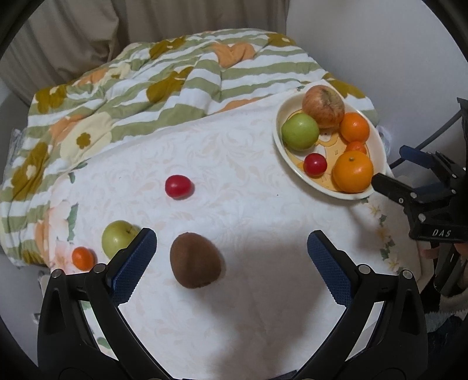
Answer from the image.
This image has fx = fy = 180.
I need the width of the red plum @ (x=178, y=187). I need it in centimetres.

3.9 cm

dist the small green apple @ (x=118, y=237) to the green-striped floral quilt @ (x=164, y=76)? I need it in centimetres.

68.9 cm

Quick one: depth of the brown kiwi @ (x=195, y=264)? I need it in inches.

6.4 in

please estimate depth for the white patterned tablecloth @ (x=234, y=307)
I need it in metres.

0.172 m

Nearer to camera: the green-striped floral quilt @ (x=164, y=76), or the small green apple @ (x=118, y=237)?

The small green apple

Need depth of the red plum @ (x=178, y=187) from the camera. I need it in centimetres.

21.7 cm

